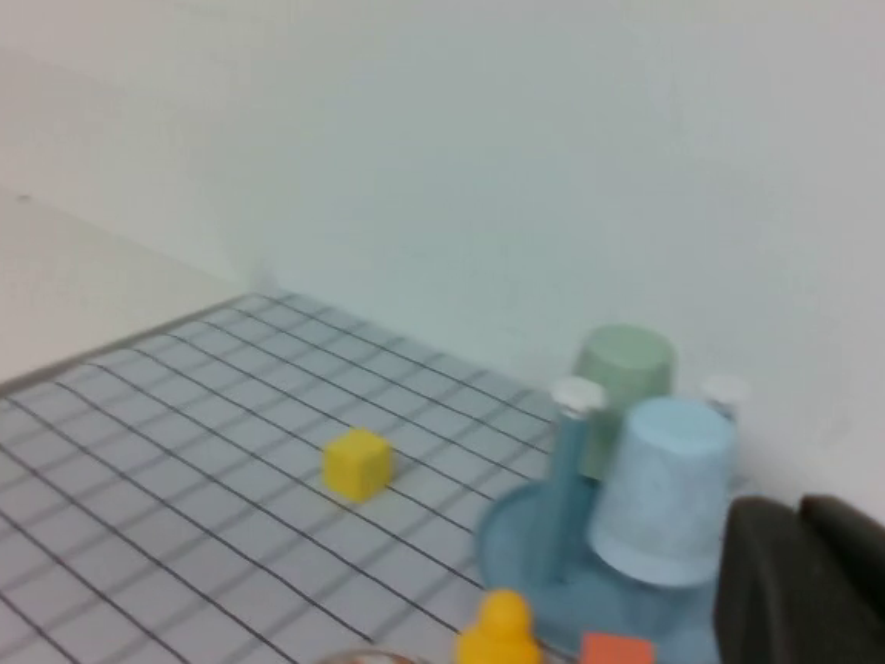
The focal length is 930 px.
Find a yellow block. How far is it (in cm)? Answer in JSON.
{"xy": [356, 456], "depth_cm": 60.7}
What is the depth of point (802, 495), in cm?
60.8
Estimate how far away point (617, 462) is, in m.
0.498
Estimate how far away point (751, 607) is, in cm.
9.4
